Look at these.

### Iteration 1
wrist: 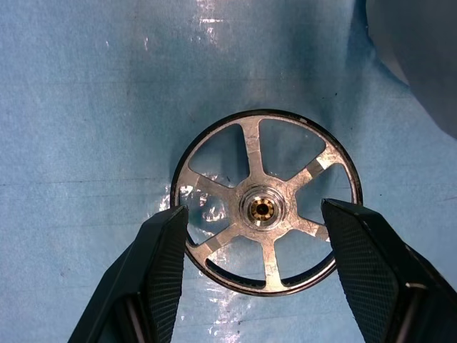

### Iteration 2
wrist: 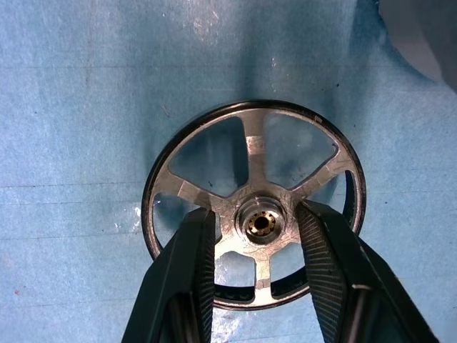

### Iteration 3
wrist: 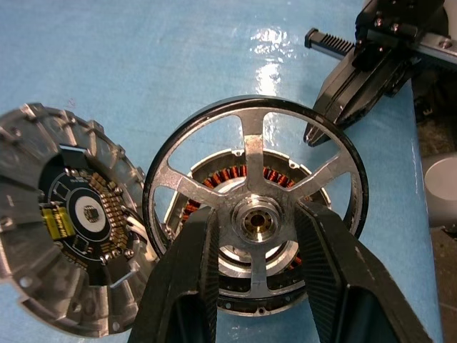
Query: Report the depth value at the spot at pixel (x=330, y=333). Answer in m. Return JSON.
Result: {"value_m": 0.068}
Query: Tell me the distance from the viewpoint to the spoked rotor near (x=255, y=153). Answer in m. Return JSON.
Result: {"value_m": 0.094}
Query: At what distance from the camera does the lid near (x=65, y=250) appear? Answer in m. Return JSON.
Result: {"value_m": 0.097}
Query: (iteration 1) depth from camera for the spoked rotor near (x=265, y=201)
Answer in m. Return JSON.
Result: {"value_m": 0.121}
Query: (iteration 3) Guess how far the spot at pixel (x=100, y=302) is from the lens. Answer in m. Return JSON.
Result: {"value_m": 0.099}
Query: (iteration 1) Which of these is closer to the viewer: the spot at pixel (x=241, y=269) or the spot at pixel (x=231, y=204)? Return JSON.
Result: {"value": "spot at pixel (x=231, y=204)"}
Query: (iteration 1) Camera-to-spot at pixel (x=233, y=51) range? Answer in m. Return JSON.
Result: {"value_m": 0.119}
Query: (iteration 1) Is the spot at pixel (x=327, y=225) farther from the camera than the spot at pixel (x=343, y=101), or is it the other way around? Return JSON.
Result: {"value": "spot at pixel (x=343, y=101)"}
